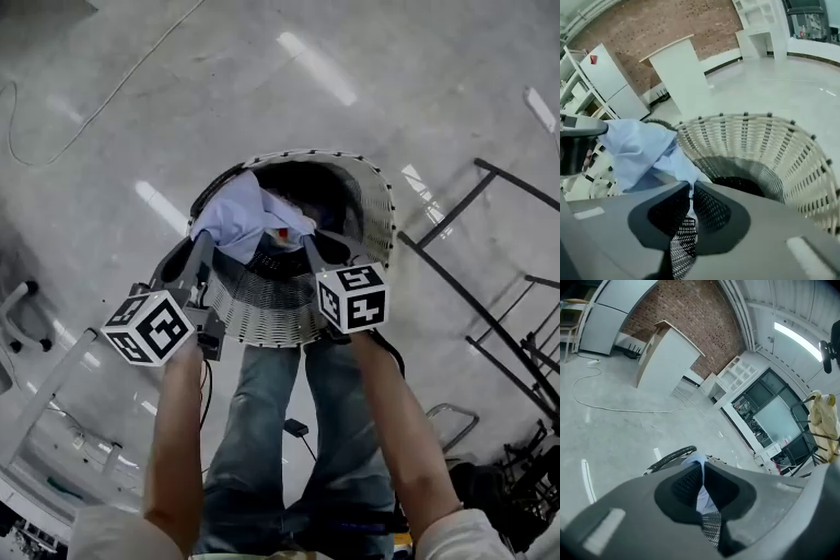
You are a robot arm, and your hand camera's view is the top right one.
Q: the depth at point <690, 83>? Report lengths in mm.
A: ~974 mm
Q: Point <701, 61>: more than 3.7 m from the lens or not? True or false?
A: false
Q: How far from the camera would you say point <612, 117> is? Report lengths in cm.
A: ~131.1 cm
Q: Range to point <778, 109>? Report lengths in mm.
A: ~630 mm
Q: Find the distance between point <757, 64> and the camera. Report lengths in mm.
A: ~1460 mm
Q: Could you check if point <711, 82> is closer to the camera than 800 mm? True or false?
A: false
